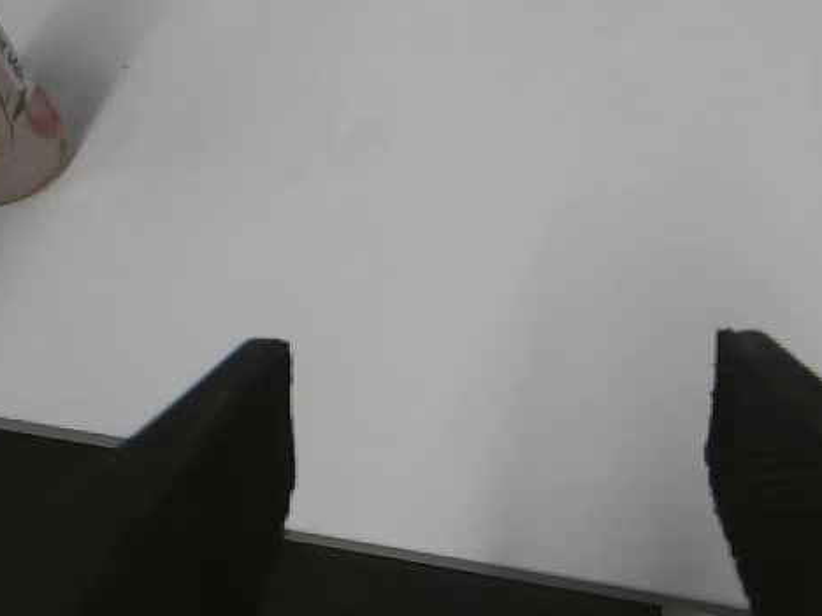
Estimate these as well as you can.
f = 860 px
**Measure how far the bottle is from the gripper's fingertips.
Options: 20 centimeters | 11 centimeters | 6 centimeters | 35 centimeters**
35 centimeters

